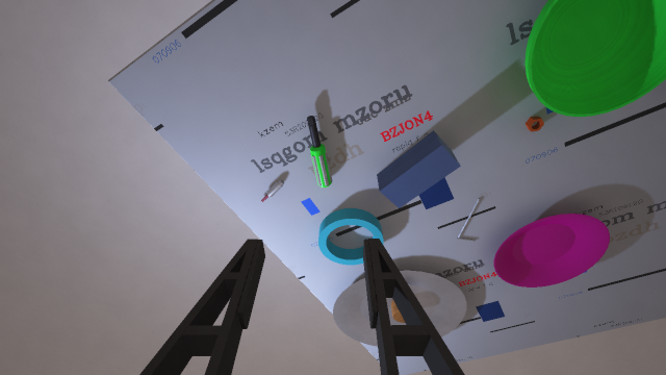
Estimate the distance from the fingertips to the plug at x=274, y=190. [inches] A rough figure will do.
roughly 12 inches
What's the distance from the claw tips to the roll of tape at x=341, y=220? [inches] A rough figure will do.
roughly 12 inches
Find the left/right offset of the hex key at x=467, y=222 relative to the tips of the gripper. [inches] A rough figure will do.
right by 8 inches
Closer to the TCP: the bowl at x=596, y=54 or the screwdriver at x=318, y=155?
the screwdriver
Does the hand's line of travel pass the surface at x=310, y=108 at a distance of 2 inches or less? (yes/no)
yes
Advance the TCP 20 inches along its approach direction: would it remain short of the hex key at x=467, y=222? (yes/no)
no
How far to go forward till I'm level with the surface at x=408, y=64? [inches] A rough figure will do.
roughly 10 inches
